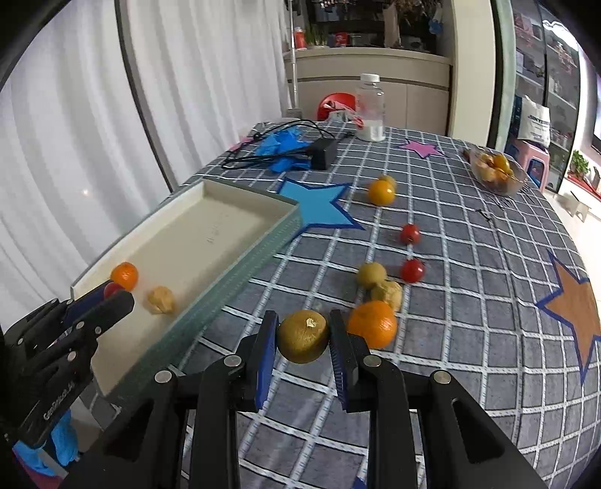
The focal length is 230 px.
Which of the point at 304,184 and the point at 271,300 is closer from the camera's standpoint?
the point at 271,300

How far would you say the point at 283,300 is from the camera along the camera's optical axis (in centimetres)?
21.0

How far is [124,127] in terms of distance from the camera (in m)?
0.455

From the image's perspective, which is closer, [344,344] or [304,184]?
[344,344]

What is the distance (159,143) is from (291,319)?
31.57 inches

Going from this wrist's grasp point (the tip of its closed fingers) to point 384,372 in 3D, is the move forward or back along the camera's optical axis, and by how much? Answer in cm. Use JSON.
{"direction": "back", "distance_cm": 5.8}

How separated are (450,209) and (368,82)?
329 millimetres

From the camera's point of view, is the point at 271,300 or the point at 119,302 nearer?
the point at 119,302

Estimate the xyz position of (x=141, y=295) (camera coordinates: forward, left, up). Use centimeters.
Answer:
(22.8, 19.5, -4.6)

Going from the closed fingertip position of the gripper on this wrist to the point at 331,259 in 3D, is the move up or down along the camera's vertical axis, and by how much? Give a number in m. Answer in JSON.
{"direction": "up", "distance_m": 0.034}

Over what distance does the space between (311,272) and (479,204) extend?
286mm

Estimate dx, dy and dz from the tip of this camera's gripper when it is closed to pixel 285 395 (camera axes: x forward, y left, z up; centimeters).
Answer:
(2.1, 1.4, -6.6)

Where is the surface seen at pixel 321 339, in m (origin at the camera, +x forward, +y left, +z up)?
(0.103, -0.009, -0.038)

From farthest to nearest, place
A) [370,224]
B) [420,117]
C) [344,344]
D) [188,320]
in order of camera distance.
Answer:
1. [420,117]
2. [370,224]
3. [188,320]
4. [344,344]

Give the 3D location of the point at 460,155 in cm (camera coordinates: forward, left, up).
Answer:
(40.1, -35.9, 23.1)

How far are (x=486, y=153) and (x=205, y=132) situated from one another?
939mm

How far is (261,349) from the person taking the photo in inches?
3.39

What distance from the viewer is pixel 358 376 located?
74 millimetres

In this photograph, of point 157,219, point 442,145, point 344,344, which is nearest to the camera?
point 344,344

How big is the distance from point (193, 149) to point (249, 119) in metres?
0.604

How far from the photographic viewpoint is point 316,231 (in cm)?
27.1

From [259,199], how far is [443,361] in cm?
27.5

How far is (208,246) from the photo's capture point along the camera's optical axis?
27.1cm

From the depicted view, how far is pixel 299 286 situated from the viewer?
0.719 ft

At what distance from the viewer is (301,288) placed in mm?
216

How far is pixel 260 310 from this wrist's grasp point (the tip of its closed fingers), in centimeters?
8.7

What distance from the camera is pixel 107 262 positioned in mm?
251
